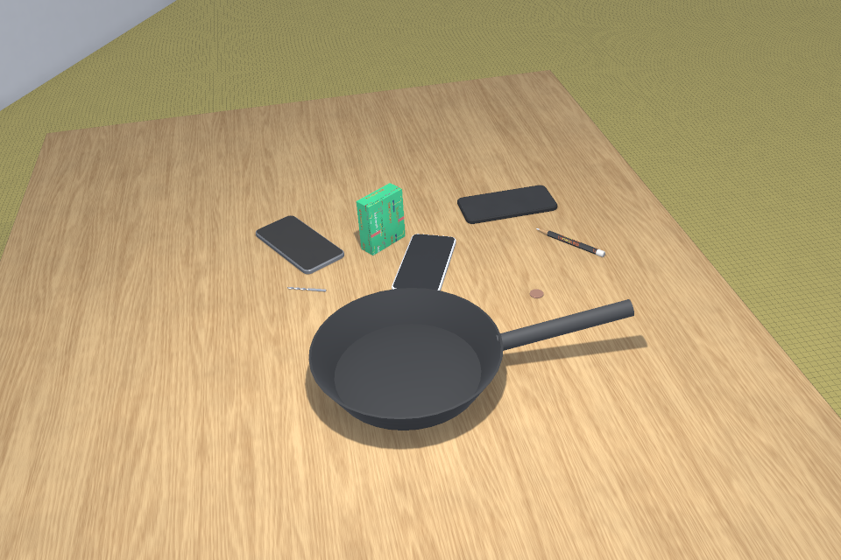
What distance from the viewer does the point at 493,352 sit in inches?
40.10

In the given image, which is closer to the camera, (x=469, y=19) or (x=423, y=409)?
(x=423, y=409)

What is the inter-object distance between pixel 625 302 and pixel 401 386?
29.7cm

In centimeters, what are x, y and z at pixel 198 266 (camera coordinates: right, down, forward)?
(-33.8, -2.1, 124.8)

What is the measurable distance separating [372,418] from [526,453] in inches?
7.01

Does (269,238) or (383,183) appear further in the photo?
(383,183)

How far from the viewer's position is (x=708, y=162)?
2.85 metres

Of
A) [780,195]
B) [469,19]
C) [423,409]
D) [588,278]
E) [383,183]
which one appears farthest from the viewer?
[469,19]

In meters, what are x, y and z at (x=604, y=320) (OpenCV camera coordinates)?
(0.228, 0.050, 1.015)

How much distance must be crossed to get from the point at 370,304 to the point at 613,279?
354 mm

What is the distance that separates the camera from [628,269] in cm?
119.3

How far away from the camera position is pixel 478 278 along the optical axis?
1191 millimetres

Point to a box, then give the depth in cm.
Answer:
[381,219], 122.8 cm

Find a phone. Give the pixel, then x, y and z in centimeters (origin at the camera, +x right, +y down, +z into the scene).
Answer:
(425, 262), at (0.7, -2.5, 121.4)

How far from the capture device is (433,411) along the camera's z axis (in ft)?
3.21

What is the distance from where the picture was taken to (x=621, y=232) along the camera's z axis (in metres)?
1.27

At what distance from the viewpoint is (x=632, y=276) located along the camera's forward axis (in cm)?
118.0

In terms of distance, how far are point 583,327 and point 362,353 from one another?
28.5cm

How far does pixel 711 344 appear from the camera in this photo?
3.470ft
